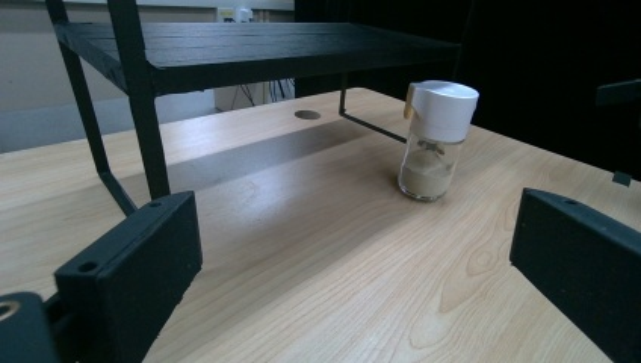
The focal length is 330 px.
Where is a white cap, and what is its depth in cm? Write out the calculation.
Pixel: (442, 100)
Edge pixels: (407, 105), (470, 115)
Apparent size = √((470 - 407)² + (115 - 105)²) = 64 px
True size ≈ 7.5 cm
Distance from the camera = focal length · true size / apparent size = 330 · 7.5 / 64 = 38.7 cm
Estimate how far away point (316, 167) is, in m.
0.551
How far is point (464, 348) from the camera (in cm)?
27.9
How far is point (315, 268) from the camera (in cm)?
34.5
